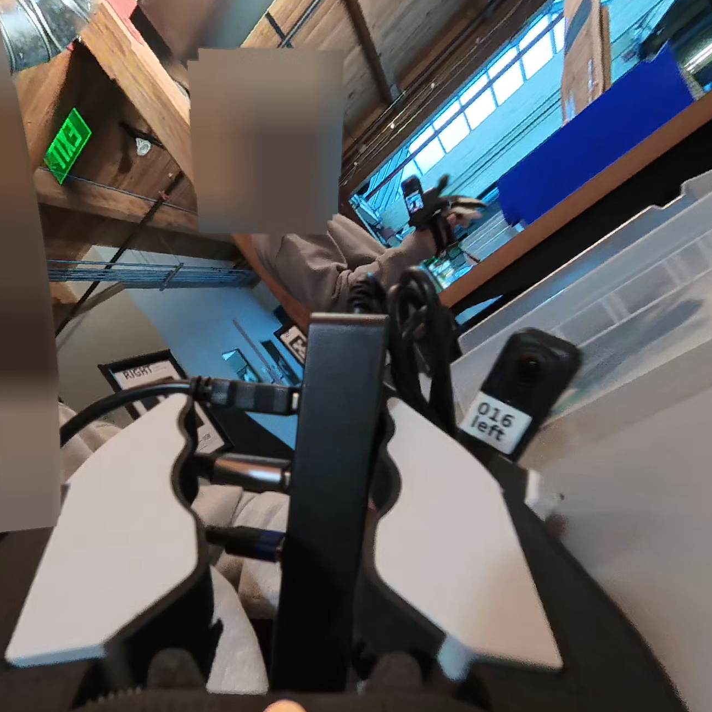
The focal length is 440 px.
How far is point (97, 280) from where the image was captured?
3.982 meters

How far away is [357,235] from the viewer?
4.294ft

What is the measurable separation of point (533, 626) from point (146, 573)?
6.1 cm

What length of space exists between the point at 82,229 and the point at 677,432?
4559 mm

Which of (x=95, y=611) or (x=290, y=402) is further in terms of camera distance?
(x=290, y=402)

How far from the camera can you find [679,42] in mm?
5156

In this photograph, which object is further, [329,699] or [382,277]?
[382,277]

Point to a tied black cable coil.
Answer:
(417, 331)

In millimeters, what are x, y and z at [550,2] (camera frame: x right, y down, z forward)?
(1978, -3713, 5854)

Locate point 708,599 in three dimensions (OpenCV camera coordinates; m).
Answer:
(0.138, 0.099, 0.187)

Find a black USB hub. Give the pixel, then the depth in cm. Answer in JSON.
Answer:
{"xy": [337, 468], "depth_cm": 11.6}

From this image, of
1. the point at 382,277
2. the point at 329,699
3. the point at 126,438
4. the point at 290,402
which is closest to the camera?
the point at 329,699

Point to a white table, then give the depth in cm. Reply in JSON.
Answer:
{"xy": [674, 582], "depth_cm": 20.3}

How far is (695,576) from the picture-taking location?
0.657ft

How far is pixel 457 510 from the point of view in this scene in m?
0.088

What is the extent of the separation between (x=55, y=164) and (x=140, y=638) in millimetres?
3292

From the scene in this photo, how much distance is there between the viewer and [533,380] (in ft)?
1.003

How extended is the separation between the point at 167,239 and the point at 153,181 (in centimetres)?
91.7

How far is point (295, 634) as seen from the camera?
112 mm

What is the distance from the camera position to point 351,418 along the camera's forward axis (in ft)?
0.381
